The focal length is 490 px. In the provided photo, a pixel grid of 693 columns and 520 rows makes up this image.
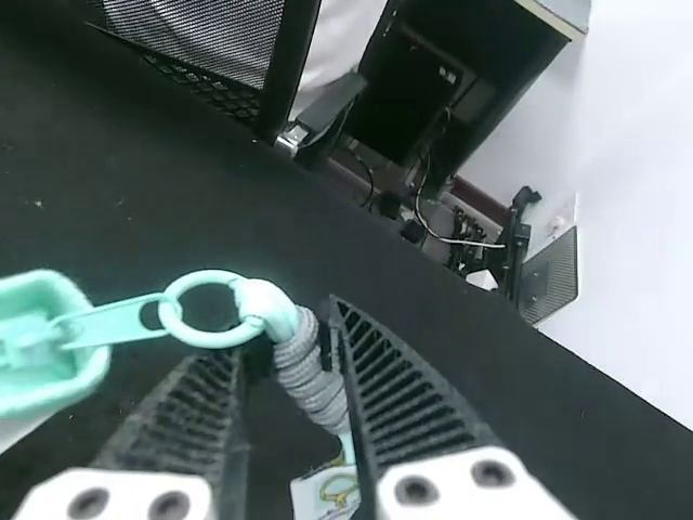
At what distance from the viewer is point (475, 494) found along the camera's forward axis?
7.4 cm

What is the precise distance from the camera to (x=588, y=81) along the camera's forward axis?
4.176 feet

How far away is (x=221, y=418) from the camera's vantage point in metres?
0.090

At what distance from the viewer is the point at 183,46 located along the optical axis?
54.6 cm

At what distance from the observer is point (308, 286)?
0.379 metres

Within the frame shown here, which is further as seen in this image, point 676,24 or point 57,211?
point 676,24

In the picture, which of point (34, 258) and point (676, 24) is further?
point (676, 24)

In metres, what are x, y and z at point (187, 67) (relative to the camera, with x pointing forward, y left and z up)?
(0.563, 0.174, 0.211)

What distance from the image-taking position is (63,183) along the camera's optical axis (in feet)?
1.130

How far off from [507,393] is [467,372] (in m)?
0.038

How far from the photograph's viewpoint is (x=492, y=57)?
123.3 cm

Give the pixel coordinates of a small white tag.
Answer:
(324,485)

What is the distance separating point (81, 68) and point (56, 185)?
0.132 m

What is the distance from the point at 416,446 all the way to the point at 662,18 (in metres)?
1.378

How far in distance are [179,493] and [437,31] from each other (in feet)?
4.361

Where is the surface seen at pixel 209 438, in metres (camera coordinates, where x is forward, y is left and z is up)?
(0.087, 0.023, -0.033)

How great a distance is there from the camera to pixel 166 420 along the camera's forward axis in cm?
8.8

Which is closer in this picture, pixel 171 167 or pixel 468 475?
pixel 468 475
